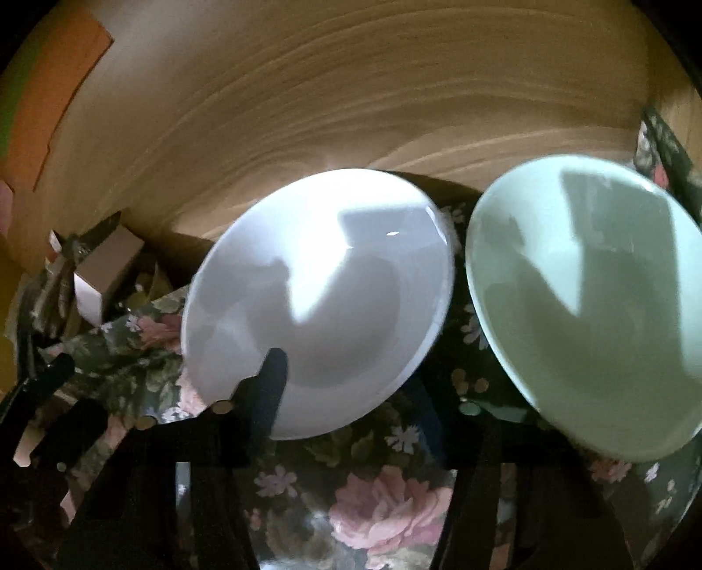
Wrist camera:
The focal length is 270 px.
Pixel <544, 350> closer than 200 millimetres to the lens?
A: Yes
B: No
A
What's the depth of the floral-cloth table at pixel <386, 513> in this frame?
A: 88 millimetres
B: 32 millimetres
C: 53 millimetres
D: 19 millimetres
A
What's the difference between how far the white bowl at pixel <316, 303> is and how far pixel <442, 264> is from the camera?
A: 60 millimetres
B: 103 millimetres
A
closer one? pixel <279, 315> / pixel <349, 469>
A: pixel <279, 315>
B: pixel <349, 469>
B
